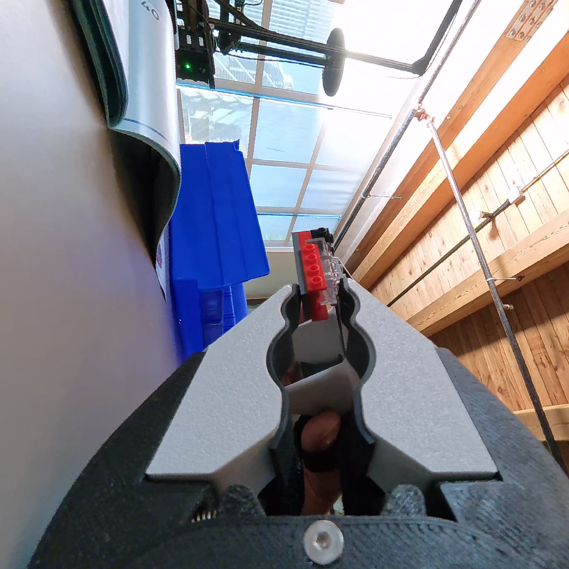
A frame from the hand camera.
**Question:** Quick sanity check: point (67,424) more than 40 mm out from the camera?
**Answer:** Yep

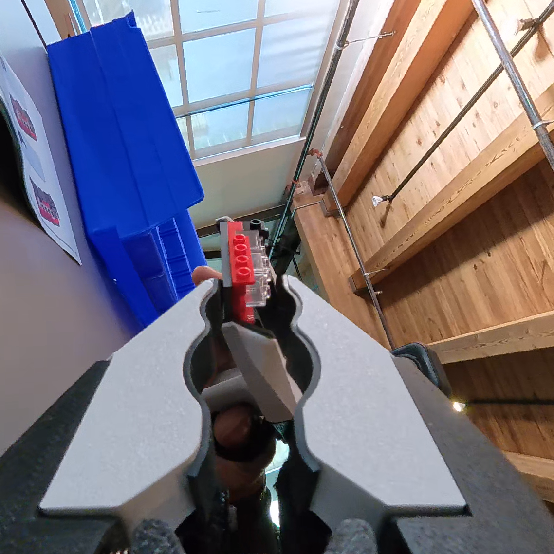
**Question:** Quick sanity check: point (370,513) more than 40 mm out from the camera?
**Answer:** Yep

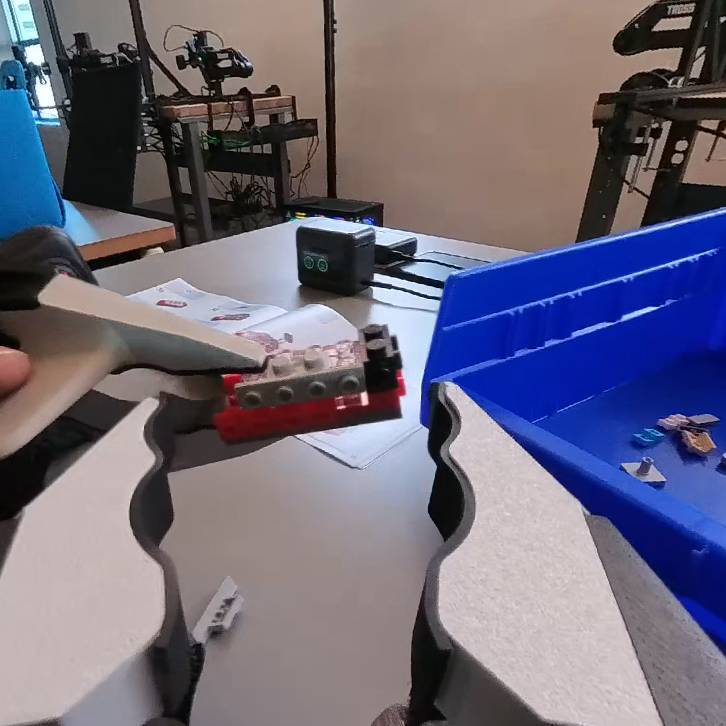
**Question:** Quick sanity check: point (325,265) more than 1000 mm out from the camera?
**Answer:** Nope

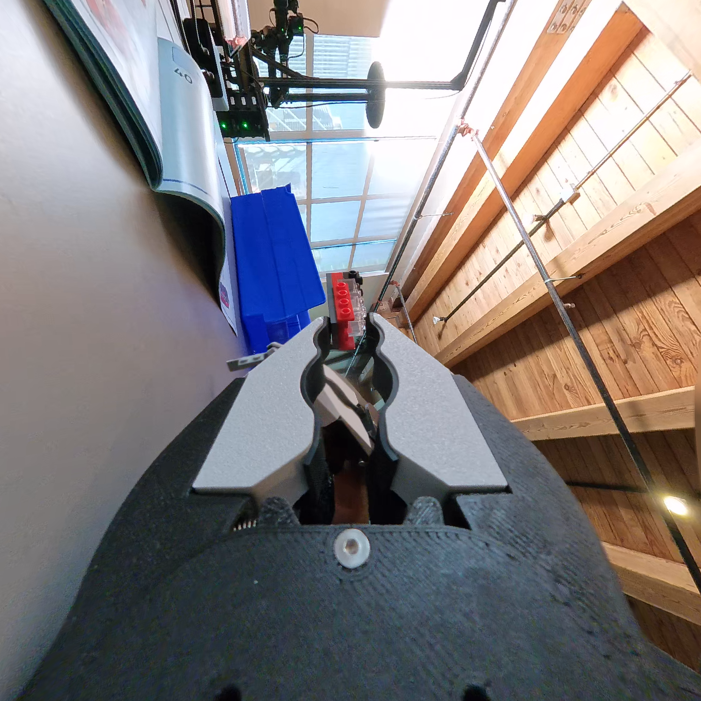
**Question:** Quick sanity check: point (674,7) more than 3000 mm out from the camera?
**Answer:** Nope

